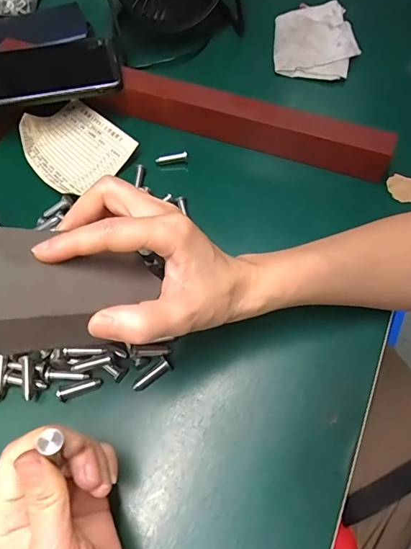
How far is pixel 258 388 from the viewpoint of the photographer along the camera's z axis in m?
0.303

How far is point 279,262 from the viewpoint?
10.65 inches

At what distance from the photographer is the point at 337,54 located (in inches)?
16.98

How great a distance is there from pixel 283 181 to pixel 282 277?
0.156 m

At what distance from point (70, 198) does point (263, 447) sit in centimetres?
25.5

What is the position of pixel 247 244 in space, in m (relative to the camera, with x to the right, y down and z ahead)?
(0.046, -0.033, 0.446)

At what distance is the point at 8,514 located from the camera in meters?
0.206

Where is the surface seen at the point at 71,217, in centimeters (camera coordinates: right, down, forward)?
(-8.0, -3.4, 24.6)

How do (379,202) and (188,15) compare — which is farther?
(188,15)

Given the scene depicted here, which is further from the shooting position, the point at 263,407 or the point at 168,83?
the point at 168,83

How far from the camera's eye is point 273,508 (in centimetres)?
26.8

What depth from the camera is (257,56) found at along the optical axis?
46.0 cm

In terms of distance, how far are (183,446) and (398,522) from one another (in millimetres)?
266

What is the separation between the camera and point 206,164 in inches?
15.52

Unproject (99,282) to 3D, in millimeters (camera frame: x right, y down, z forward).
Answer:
(-58, 4, 228)

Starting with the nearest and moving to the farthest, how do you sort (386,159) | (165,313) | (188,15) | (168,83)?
(165,313) → (386,159) → (168,83) → (188,15)

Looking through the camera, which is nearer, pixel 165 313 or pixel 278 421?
pixel 165 313

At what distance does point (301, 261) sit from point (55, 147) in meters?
0.271

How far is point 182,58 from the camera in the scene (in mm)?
465

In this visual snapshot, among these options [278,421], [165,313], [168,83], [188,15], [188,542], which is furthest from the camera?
[188,15]

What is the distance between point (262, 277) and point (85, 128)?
0.844ft

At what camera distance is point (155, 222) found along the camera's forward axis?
8.76 inches

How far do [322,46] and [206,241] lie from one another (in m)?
0.330
